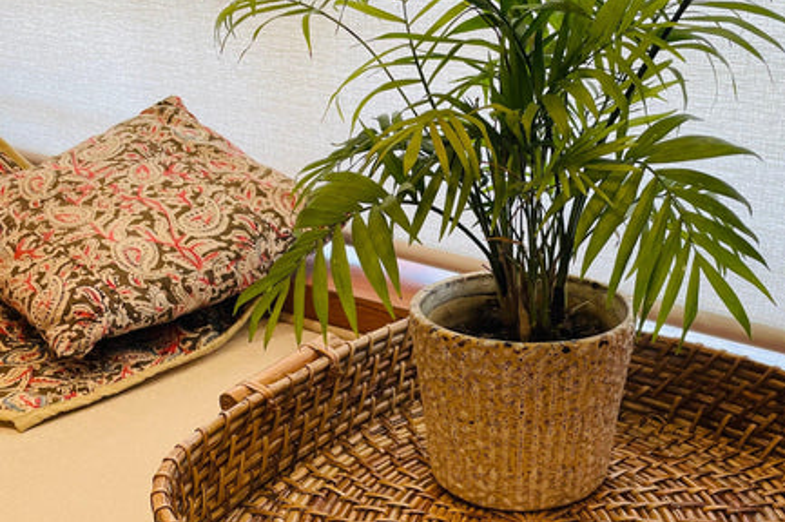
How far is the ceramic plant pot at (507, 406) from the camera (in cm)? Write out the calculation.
Edge pixels: (490, 276), (490, 509)
Actual size ~ 18.0 cm
Size in pixels = 509 - 276 = 233 px
Focal length ~ 960 px
Distance = focal length * actual size / size in pixels = 960 * 18.0 / 233 = 74.2 cm
